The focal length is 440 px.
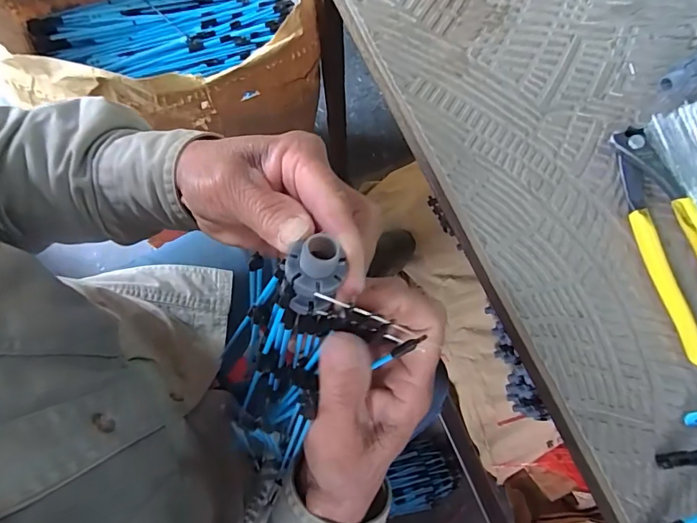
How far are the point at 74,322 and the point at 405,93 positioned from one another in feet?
0.896

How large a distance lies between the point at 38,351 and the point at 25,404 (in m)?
0.028

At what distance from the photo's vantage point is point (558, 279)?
0.307 metres

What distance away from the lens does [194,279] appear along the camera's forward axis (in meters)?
0.488

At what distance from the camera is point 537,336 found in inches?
11.65

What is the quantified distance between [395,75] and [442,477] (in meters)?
0.794

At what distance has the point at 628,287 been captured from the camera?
11.94 inches

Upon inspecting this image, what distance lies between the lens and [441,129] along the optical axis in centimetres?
33.3

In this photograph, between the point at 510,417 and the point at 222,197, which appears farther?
the point at 510,417

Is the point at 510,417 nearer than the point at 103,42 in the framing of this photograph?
No

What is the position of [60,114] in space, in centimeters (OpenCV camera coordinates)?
(-17.6, -9.0, 26.8)

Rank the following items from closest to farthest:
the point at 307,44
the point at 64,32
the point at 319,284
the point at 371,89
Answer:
the point at 319,284 < the point at 307,44 < the point at 64,32 < the point at 371,89

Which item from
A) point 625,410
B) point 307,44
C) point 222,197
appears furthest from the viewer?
point 307,44

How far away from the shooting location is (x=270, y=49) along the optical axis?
0.460 metres

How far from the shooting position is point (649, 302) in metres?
0.301

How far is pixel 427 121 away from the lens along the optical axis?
33.6 centimetres

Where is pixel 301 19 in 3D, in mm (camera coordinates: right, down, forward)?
(-49, -251, 458)

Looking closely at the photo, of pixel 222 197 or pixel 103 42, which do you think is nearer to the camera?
pixel 222 197

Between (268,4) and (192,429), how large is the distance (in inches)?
20.88

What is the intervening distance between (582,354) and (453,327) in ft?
1.923

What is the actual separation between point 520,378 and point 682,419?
0.478 meters

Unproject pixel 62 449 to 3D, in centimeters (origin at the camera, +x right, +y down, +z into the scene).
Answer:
(-12.3, 8.1, 18.9)

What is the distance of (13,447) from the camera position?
172 millimetres
